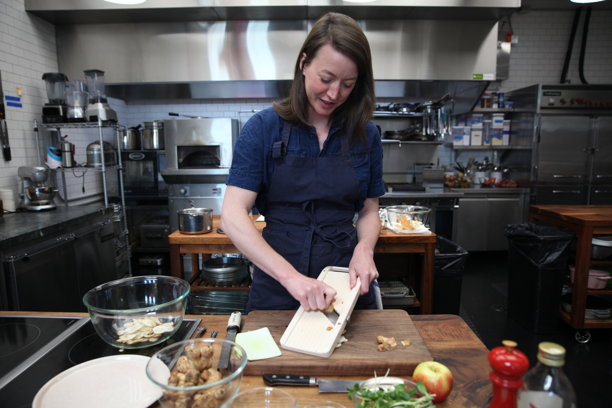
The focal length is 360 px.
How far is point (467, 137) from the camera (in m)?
5.375
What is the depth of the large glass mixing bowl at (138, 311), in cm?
103.4
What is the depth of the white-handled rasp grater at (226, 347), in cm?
103.2
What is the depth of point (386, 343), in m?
0.974
